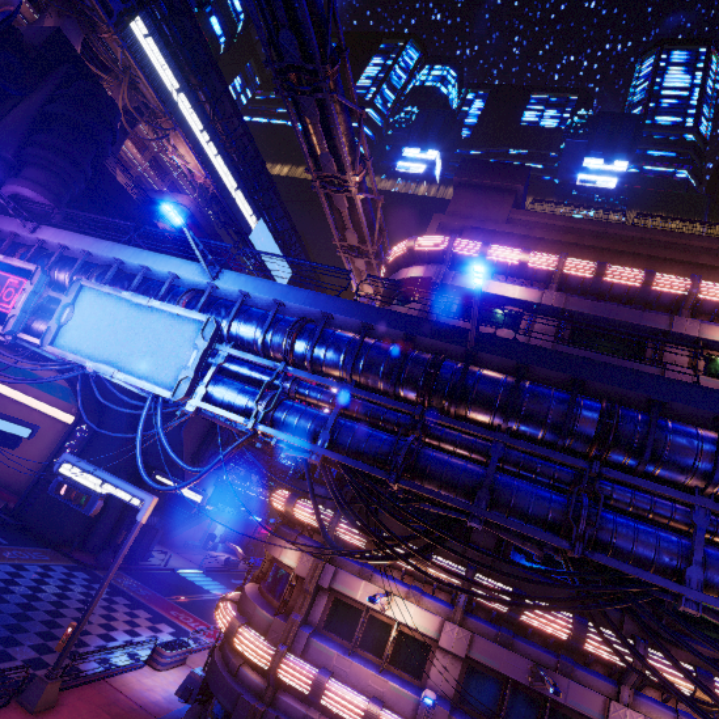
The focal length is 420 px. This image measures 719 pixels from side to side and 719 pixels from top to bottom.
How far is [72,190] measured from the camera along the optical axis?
23.7 meters

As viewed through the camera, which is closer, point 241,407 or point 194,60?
point 241,407

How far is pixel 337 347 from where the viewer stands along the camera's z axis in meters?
13.9

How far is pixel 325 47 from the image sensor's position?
16.0m

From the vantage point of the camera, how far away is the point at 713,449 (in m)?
10.1

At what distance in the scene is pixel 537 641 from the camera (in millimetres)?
13146

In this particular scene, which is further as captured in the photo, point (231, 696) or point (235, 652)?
point (235, 652)

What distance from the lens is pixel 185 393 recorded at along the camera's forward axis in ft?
45.7

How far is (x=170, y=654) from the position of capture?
19714mm

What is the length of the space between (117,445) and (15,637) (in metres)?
17.2

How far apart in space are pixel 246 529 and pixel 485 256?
180 ft

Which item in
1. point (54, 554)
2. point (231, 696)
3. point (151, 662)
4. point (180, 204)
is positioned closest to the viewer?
point (231, 696)

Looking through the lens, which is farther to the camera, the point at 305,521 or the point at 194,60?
the point at 194,60

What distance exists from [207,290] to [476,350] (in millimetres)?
10184

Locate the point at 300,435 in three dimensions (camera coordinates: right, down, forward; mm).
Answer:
(-1908, 2503, 13712)

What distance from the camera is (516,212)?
2320 centimetres

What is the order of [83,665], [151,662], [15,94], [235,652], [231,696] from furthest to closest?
1. [15,94]
2. [151,662]
3. [83,665]
4. [235,652]
5. [231,696]

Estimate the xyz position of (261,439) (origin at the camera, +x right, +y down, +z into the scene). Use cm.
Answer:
(-363, 299, 1562)

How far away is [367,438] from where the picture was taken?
1302cm

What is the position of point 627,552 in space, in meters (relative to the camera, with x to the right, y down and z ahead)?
(6.76, 4.85, 10.18)

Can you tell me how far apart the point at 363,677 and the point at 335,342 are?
10992 millimetres

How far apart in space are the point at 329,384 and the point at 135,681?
16020mm

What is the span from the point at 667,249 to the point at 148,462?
127ft
